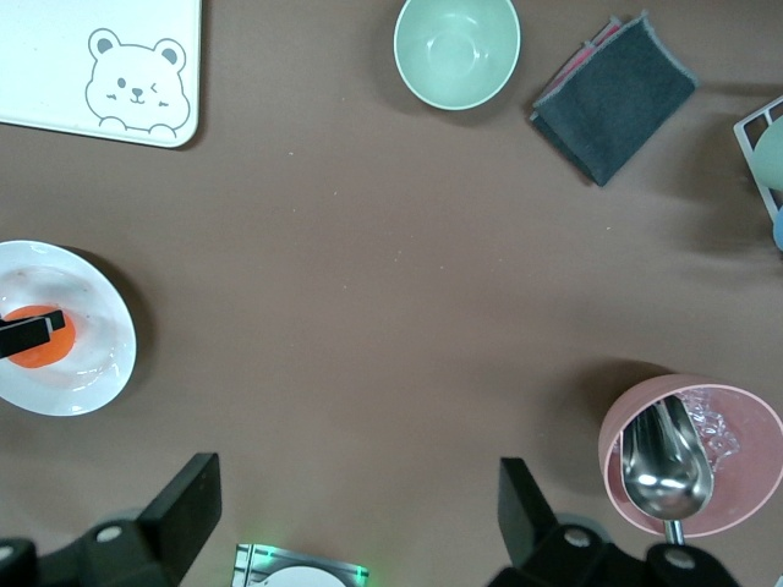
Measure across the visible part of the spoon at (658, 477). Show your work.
Physical size ≈ 10.0 cm
Edge pixels: (627, 493), (705, 455)
Apparent size = √((705 - 627)² + (493 - 455)²) = 87 px
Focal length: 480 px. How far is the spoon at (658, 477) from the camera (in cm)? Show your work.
Distance from the camera = focal length · physical size / apparent size = 480 · 10.0 / 87 = 55.2 cm
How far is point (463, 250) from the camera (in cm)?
55.6
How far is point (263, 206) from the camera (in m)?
0.55
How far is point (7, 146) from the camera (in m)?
0.54
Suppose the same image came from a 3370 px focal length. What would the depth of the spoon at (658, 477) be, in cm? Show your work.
Distance from the camera = focal length · physical size / apparent size = 3370 · 10.0 / 87 = 387.4 cm
